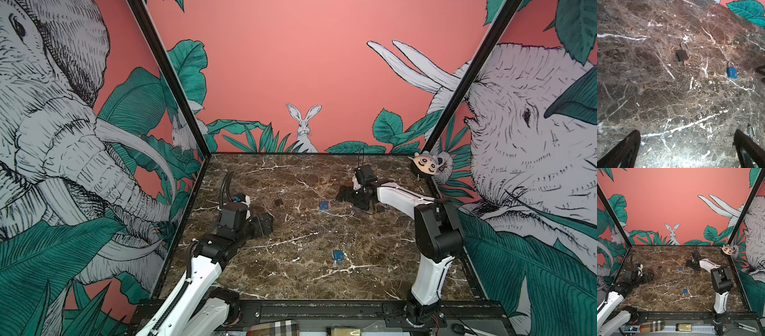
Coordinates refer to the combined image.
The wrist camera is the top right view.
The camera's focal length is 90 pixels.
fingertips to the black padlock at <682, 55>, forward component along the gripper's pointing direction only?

8.9 inches.

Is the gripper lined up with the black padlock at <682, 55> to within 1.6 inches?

Yep.

